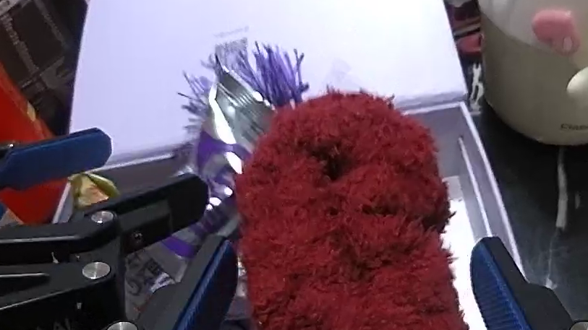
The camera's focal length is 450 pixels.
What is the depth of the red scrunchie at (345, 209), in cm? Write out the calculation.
Physical size: about 5.6 cm
Edge pixels: (246, 273), (441, 244)
Size in pixels = sqrt((441 - 246)^2 + (273 - 244)^2) = 197 px
Depth = focal length * physical size / size in pixels = 450 * 5.6 / 197 = 12.8 cm
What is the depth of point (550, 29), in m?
0.171
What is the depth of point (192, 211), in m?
0.146
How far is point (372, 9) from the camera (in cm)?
21.8
